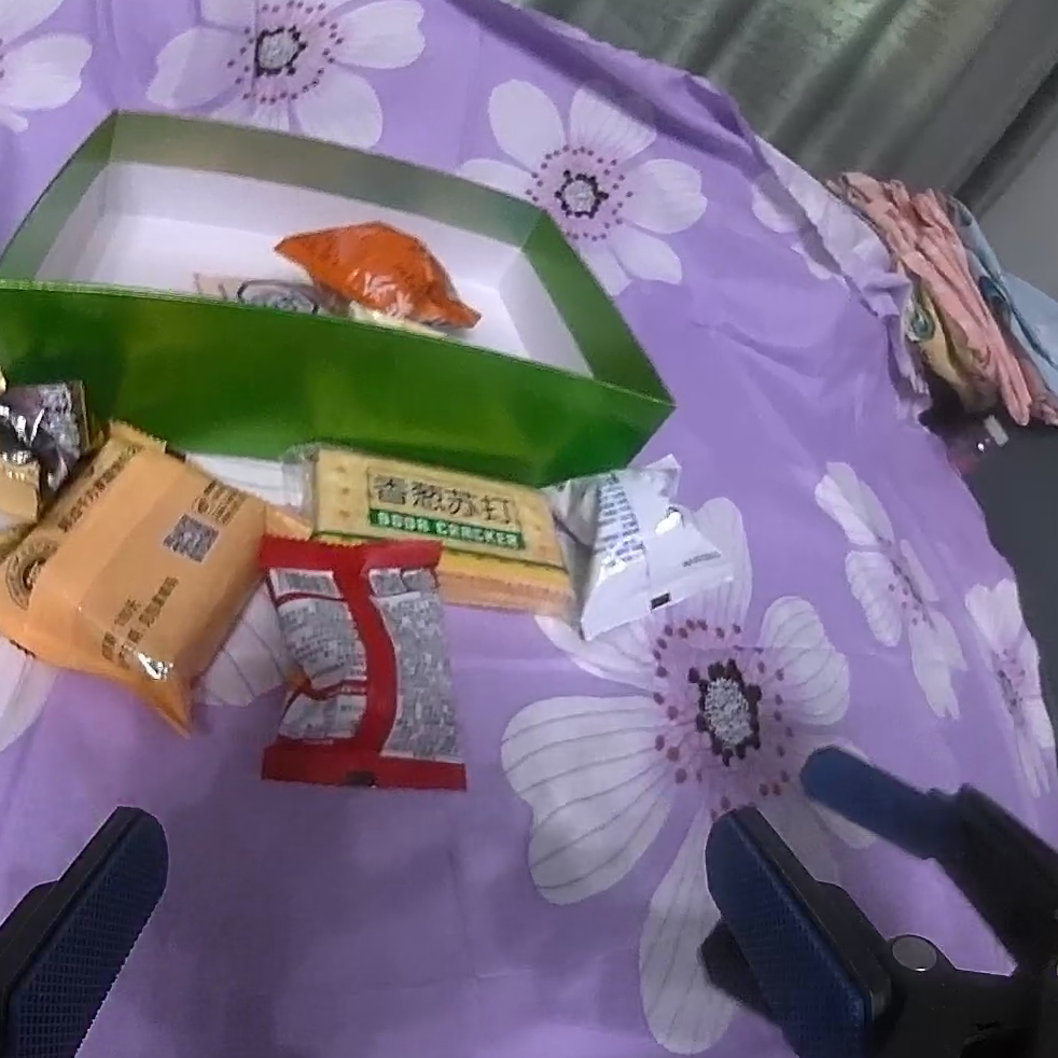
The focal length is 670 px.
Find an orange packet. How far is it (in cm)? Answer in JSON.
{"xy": [136, 572], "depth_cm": 17.2}
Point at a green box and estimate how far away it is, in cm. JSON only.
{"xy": [550, 392], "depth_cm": 24.2}
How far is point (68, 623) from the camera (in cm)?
16.0
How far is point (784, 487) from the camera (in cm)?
41.9
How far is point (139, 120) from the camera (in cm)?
25.2
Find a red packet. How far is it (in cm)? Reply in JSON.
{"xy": [370, 713], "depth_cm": 18.8}
